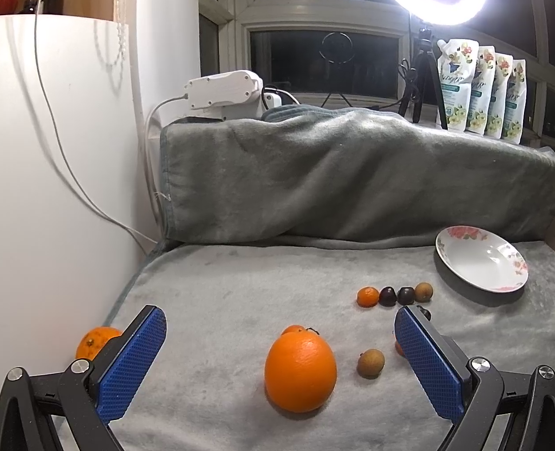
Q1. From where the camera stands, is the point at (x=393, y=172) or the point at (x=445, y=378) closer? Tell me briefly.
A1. the point at (x=445, y=378)

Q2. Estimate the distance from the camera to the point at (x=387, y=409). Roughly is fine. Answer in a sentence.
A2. The camera is 20 centimeters from the point at (x=387, y=409).

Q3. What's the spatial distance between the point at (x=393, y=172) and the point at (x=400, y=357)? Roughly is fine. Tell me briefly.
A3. Roughly 26 centimeters in a straight line.

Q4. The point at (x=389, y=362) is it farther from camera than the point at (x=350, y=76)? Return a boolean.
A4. False

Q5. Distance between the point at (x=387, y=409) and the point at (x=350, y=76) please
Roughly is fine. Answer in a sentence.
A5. They're about 117 centimeters apart.

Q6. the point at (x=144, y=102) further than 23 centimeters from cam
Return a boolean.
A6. True

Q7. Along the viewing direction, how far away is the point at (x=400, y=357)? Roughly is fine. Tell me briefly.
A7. Approximately 25 centimeters.

